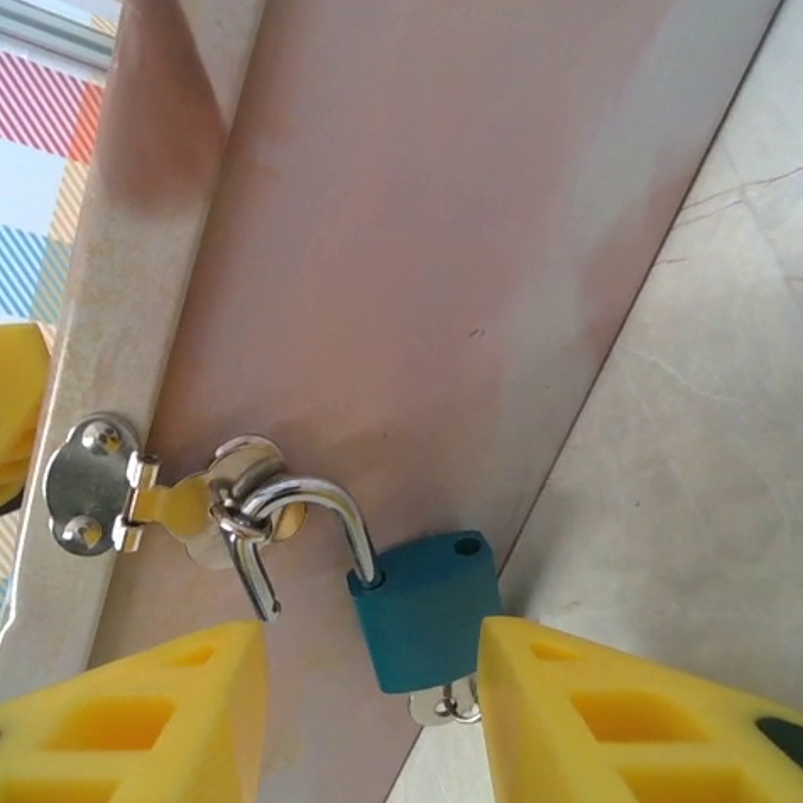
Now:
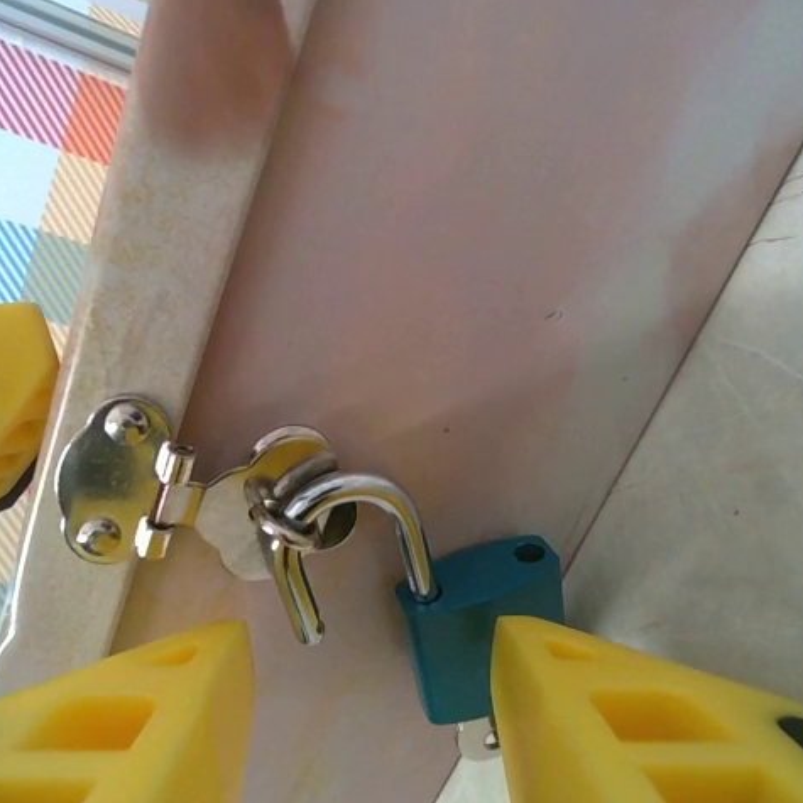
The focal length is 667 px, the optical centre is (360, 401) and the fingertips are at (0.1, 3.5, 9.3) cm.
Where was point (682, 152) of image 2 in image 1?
[583, 186]
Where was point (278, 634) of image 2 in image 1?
[241, 614]
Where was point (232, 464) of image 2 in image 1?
[193, 469]
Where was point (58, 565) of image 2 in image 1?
[49, 558]
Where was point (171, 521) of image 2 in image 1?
[142, 519]
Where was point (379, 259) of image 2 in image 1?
[320, 288]
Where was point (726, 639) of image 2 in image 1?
[629, 615]
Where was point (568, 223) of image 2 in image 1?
[484, 251]
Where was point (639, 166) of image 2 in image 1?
[545, 199]
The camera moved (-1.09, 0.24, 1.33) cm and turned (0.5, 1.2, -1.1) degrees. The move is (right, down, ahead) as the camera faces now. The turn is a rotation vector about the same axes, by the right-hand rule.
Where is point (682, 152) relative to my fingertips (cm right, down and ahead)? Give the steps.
Match in image 1: (583, 186)
Lens distortion: small
With the camera's turn undone = (583, 186) rotated by (-0.5, -1.2, 1.1) degrees = (571, 198)
Disparity in x = 571 - 682 = -111 px
Pixels from centre = 571 - 360 = 211 px
Depth = (focal length · move right - pixels from centre · move ahead) / disparity = (667 · (-1.09) - 211 · 1.33) / (-111) = (-727.03 - 280.63) / (-111) = -1007.66 / (-111) = 9.1 cm
Right of the camera = (x - centre x) · depth / focal length = (682 - 360) · 9.1 / 667 = 4.4 cm
Down from the camera = (y - centre y) · depth / focal length = (152 - 401) · 9.1 / 667 = -3.4 cm
Offset = (right, down, depth) - fingertips = (4.4, -3.4, 9.1) - (0.1, 3.5, 9.3) = (4.3, -6.9, -0.2) cm
Would closing now pinch that exact spot? no
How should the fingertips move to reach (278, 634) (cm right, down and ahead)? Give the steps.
Match in image 1: (241, 614)
Lens distortion: small
With the camera's turn undone = (241, 614) rotated by (-0.5, -1.2, 1.1) degrees = (222, 619)
Disparity in x = 222 - 278 = -56 px
Pixels from centre = 222 - 360 = -138 px
Depth = (focal length · move right - pixels from centre · move ahead) / disparity = (667 · (-1.09) - (-138) · 1.33) / (-56) = (-727.03 - (-183.54)) / (-56) = -543.49 / (-56) = 9.7 cm
Right of the camera = (x - centre x) · depth / focal length = (278 - 360) · 9.7 / 667 = -1.2 cm
Down from the camera = (y - centre y) · depth / focal length = (634 - 401) · 9.7 / 667 = 3.4 cm
Offset = (right, down, depth) - fingertips = (-1.2, 3.4, 9.7) - (0.1, 3.5, 9.3) = (-1.3, -0.1, 0.4) cm
Would closing now pinch that exact spot? yes
